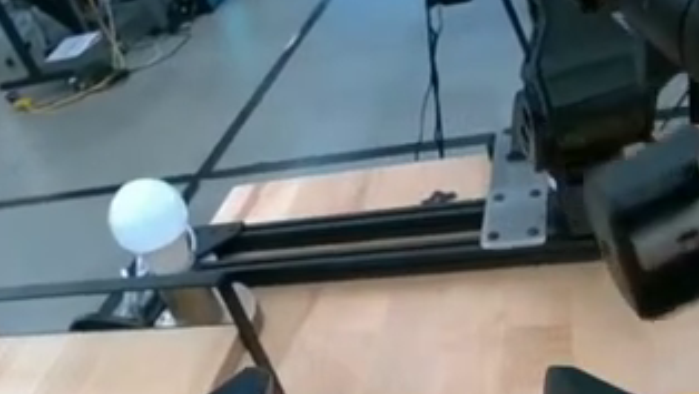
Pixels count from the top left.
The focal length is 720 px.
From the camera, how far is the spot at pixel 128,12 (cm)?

458.0 centimetres

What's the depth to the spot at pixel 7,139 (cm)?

401.4 centimetres

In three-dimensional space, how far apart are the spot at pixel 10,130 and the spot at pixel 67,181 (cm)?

117.4 centimetres

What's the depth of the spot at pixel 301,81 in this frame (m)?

3.436 metres

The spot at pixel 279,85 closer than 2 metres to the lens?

No

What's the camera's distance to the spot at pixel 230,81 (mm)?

3750 millimetres

